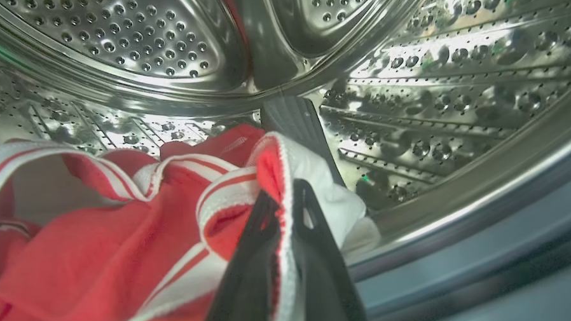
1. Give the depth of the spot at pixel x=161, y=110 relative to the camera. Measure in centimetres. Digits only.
36.8
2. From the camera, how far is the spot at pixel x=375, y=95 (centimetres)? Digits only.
31.0
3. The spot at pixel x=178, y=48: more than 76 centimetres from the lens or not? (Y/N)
N
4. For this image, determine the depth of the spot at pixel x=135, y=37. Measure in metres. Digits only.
0.337
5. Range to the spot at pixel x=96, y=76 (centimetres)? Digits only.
34.5
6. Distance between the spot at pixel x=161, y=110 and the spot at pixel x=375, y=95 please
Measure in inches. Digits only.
9.6
